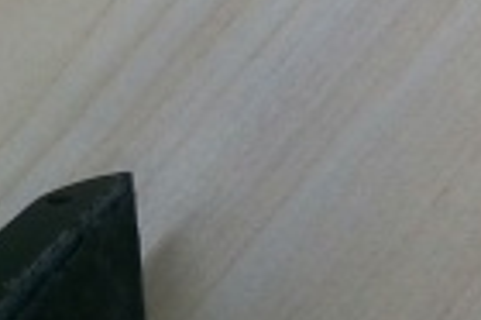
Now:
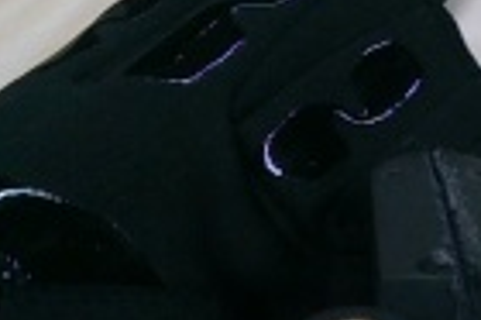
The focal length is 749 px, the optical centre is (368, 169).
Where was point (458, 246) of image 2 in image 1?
on the gripper
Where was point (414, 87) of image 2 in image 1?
out of view
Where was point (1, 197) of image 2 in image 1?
out of view
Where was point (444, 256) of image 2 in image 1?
on the gripper
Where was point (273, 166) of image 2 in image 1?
out of view
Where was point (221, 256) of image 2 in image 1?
out of view
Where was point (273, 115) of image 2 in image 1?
out of view
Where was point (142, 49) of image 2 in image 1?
out of view
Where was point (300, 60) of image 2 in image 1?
out of view
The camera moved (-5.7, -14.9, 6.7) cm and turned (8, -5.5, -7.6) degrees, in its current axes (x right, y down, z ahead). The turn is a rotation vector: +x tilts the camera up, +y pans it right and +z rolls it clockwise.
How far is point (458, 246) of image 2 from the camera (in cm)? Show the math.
Match in image 1: it moves with the camera, so can't triangulate
Depth by eye ≈ 8.3 cm
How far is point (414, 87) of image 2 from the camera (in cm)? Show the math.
Match in image 1: out of view, so can't triangulate
Depth by eye ≈ 11.6 cm
